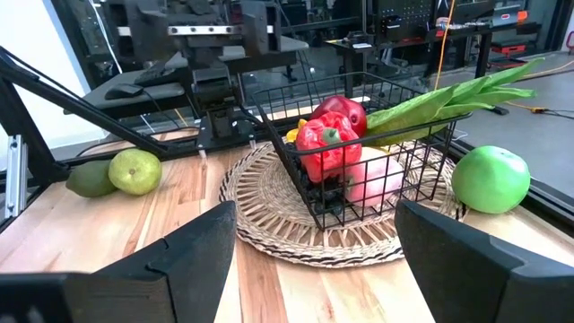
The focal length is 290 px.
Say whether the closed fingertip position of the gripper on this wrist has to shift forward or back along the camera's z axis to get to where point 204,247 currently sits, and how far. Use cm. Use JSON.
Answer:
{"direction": "back", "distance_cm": 3.5}

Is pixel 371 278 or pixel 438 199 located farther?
pixel 438 199

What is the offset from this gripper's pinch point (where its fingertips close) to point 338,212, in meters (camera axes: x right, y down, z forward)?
(0.048, 0.046, 0.261)

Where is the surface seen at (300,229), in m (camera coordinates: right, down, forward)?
(0.010, 0.087, 0.371)

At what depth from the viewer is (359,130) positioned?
398mm

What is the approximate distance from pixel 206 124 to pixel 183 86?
314 millimetres

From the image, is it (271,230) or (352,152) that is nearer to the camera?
(352,152)

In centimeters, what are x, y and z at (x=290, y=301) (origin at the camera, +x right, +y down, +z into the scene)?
(-0.3, 13.9, 28.8)

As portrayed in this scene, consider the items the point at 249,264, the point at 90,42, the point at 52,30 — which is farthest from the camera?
the point at 90,42

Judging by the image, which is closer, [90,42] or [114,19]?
[114,19]

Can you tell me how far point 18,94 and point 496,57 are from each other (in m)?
4.54

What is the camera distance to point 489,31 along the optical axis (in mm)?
2319

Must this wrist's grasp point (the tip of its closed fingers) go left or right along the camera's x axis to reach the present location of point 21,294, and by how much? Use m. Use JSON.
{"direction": "left", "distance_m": 0.043}

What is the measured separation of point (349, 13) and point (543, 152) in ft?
7.98

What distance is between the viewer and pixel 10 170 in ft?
1.66

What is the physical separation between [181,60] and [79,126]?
2741mm

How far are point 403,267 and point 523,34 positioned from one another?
4814 millimetres

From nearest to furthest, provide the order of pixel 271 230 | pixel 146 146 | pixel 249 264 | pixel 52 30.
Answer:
pixel 249 264
pixel 271 230
pixel 146 146
pixel 52 30

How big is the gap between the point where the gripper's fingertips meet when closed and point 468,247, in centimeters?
5.1

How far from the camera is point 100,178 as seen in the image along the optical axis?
18.98 inches

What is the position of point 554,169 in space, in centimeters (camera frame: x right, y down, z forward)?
(167.1, 5.1, 183.4)

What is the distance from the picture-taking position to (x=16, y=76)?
0.49 meters

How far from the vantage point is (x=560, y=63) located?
11.827ft

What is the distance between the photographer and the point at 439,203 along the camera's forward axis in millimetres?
382

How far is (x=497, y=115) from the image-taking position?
2615 millimetres

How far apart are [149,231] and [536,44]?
5291 millimetres

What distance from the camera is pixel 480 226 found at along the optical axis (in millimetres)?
344
